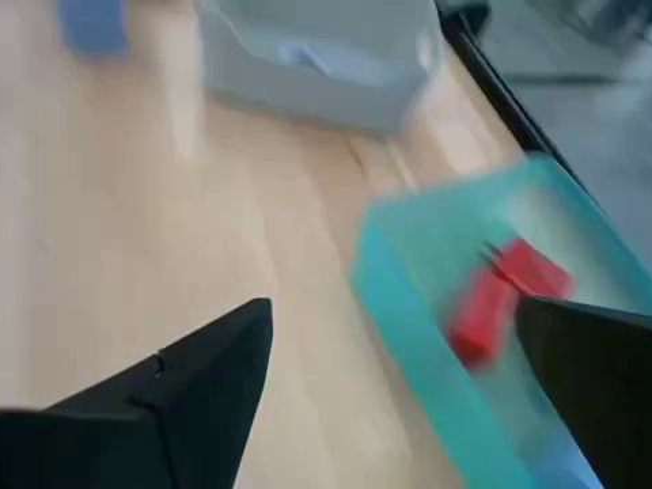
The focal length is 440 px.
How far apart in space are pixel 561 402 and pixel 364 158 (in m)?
0.315

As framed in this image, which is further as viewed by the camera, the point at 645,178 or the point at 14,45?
the point at 645,178

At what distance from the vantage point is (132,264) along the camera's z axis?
0.281m

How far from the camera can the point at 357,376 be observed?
0.898 ft

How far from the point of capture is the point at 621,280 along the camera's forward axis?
310 mm

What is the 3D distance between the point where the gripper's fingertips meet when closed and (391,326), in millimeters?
169

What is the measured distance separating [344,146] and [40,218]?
0.748 feet

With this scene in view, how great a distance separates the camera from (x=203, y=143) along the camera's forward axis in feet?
1.146

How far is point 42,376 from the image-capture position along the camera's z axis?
0.778 ft

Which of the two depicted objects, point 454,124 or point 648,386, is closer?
point 648,386

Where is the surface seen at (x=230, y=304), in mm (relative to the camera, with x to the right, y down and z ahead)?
(-59, 38, 281)

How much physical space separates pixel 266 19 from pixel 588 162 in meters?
1.973

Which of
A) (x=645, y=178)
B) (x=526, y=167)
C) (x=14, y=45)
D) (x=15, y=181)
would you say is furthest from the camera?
(x=645, y=178)

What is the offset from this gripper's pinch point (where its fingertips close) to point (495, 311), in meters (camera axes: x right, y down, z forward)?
(0.085, 0.024, 0.157)

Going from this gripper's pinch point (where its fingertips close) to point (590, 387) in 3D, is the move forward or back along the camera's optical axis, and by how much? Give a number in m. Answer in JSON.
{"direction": "back", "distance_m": 0.032}

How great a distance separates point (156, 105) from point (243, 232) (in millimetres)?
137

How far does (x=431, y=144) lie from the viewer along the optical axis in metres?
0.413

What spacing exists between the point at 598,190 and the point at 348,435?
2006mm

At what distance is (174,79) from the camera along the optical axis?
380 mm

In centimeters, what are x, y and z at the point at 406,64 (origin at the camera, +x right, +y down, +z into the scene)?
(8.0, -17.8, 42.9)

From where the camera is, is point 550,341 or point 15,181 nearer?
point 550,341

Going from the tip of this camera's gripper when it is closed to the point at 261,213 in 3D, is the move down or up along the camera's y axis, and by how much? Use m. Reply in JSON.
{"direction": "up", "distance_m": 0.040}

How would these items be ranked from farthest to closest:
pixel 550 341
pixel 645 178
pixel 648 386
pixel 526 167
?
pixel 645 178 → pixel 526 167 → pixel 550 341 → pixel 648 386

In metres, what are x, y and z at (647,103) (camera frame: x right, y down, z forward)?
(1.856, -0.813, 2.389)

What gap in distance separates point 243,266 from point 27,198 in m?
0.140

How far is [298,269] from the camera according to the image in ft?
1.004

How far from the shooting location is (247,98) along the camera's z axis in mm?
375
